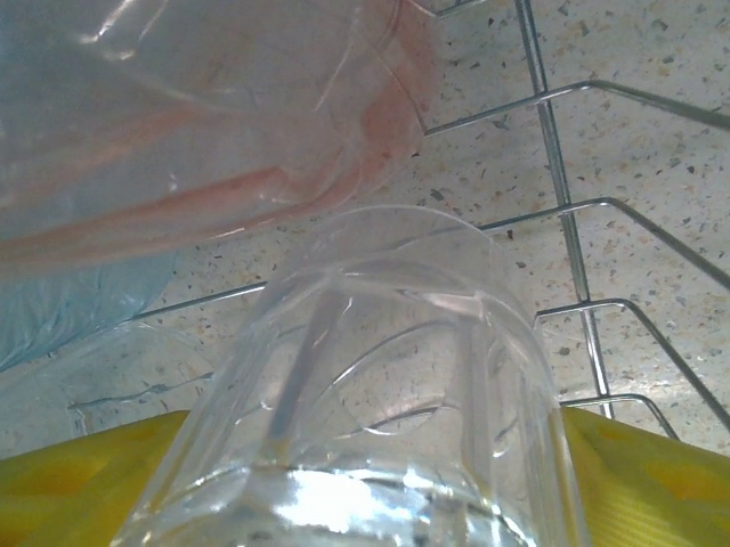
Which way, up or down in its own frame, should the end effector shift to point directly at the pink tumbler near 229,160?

up

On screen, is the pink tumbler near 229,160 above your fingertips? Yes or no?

yes

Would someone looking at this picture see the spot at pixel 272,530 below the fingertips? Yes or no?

yes

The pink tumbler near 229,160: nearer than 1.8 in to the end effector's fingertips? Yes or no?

no

